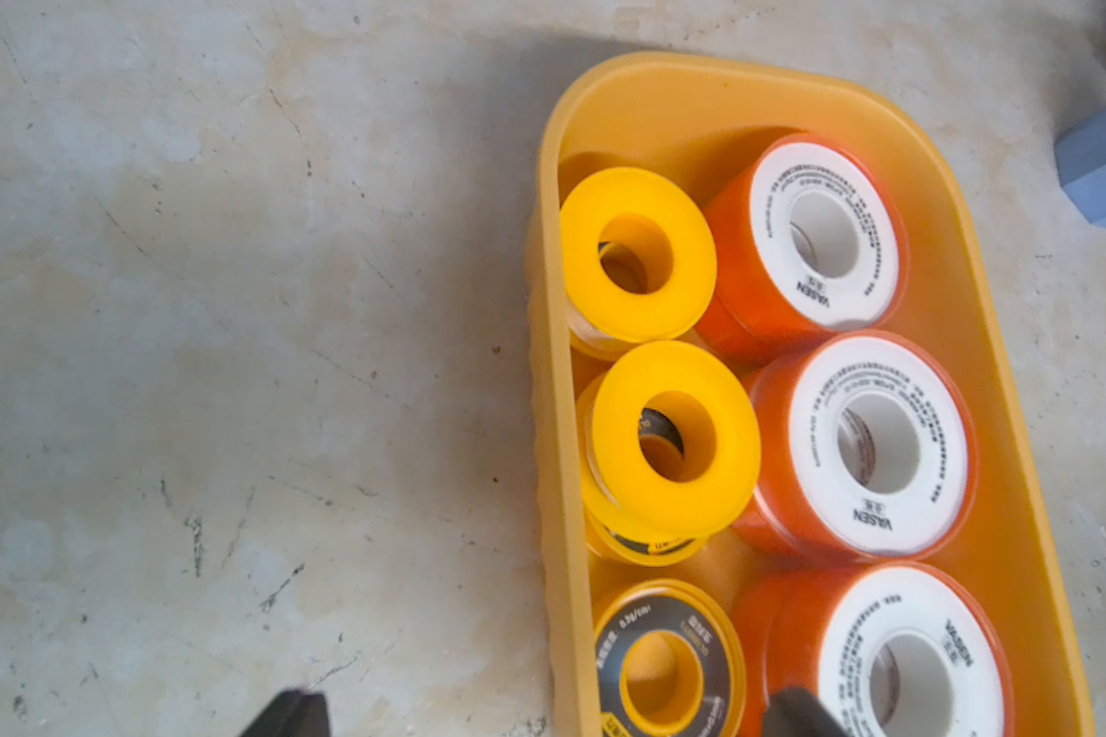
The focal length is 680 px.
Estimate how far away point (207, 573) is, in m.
0.207
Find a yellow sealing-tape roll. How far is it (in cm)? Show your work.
Pixel: (637, 247)
Edge pixels: (628, 167), (647, 341)
Size in pixels = sqrt((647 - 628)**2 + (341 - 167)**2) = 175 px
True size ~ 5.6 cm
Distance = focal length * true size / size in pixels = 680 * 5.6 / 175 = 21.8 cm
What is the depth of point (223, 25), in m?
0.256
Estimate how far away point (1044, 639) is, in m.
0.213
